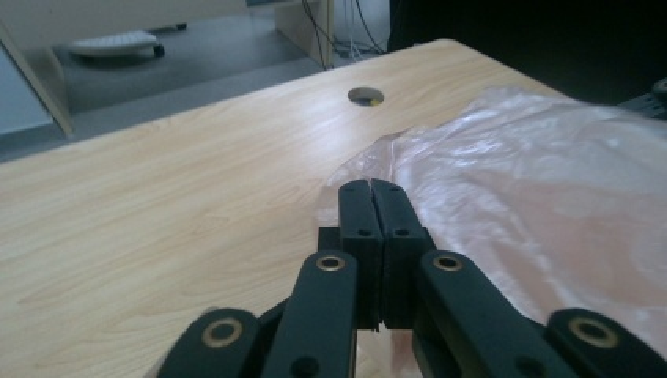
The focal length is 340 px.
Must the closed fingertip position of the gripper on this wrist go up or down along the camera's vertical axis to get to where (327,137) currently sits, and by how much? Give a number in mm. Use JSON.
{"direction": "up", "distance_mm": 64}

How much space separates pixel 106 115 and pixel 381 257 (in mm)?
1672

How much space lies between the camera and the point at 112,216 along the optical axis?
0.302 metres

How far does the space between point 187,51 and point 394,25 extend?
111.6 centimetres

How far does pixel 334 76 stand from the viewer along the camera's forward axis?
1.614 feet

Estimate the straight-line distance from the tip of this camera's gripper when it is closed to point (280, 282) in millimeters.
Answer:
173

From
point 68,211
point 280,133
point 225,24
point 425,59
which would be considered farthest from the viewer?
point 225,24

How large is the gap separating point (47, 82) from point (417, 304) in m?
1.699

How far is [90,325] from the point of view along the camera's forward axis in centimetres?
23.5

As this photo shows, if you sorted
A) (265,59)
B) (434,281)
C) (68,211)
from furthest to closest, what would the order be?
(265,59) → (68,211) → (434,281)

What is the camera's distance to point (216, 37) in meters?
1.976

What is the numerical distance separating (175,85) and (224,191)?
1494mm

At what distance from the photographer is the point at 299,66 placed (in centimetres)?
175.4

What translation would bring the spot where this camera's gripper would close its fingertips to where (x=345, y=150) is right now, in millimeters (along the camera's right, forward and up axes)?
(3, 266, 48)

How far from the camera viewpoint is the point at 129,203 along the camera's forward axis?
31.3cm

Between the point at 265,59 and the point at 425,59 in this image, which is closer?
the point at 425,59

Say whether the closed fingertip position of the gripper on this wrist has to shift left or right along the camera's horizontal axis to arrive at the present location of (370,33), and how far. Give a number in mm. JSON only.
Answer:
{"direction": "right", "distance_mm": 188}

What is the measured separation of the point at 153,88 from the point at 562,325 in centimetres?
180.4

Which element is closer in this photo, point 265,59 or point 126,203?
point 126,203

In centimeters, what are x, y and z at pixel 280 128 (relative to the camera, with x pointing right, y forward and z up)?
(-6.1, 40.2, 7.0)

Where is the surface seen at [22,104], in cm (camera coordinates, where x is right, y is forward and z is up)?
(-108.4, 118.2, 29.1)

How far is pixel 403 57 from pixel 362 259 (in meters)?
0.526

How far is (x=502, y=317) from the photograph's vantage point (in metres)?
0.056

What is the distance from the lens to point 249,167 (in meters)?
0.352

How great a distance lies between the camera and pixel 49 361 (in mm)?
218

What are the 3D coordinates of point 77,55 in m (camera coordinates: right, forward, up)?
(-1.320, 1.748, 0.684)
